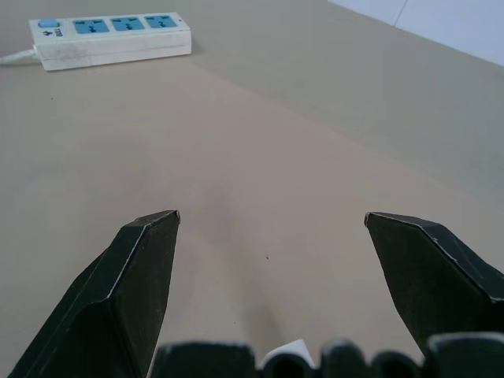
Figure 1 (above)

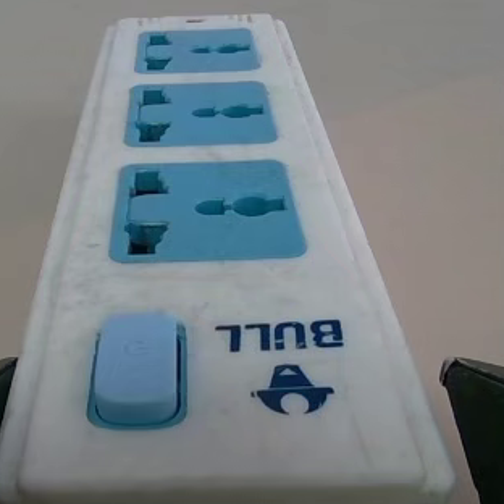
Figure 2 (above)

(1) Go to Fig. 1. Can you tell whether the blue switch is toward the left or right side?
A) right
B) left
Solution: B)
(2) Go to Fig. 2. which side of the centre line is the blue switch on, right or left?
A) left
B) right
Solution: A)
